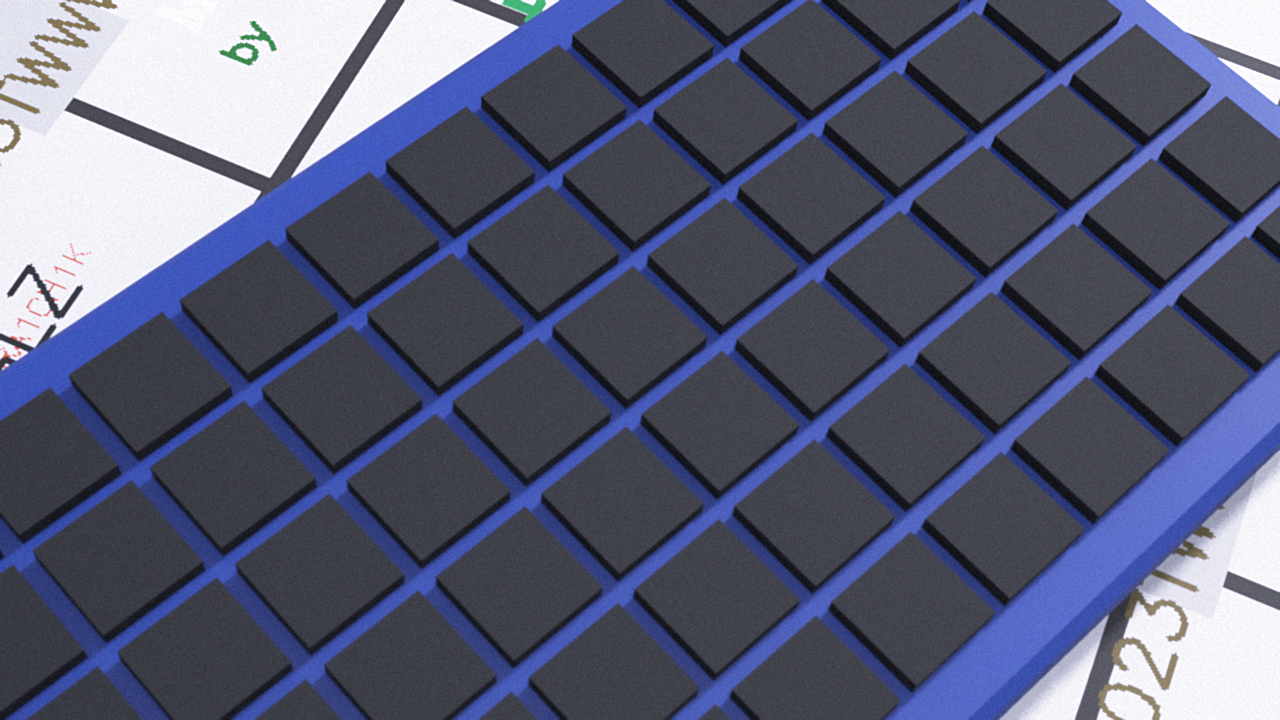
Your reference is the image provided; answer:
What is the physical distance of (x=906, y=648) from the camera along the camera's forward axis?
26.6 cm

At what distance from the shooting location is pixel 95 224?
309 millimetres

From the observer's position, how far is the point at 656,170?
11.87 inches

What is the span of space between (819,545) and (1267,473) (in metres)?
0.08

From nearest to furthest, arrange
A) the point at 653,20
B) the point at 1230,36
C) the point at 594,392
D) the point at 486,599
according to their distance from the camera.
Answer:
the point at 486,599
the point at 594,392
the point at 653,20
the point at 1230,36

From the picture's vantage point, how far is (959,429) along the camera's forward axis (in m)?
0.28

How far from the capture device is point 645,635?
26.4 cm

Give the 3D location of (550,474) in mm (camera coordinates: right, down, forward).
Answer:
(-13, 16, 278)

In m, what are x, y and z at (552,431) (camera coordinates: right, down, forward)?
(-0.012, 0.010, 0.278)

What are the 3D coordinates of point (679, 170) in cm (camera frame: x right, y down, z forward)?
(0.6, -2.9, 30.2)

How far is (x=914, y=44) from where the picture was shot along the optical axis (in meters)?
0.32

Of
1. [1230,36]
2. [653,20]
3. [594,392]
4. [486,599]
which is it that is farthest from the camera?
[1230,36]

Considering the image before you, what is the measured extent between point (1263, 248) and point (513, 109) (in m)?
0.12

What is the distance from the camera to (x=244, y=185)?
0.32m

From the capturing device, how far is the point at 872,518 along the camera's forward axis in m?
0.28

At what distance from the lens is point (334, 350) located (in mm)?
282

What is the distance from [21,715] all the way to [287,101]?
11.4 cm

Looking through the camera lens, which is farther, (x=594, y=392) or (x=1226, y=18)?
(x=1226, y=18)

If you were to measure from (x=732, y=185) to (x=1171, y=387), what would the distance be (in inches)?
2.85

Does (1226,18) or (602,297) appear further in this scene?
(1226,18)

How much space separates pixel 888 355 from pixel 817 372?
0.042ft

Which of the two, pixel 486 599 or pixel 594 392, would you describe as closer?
pixel 486 599

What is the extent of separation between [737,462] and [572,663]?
0.04m
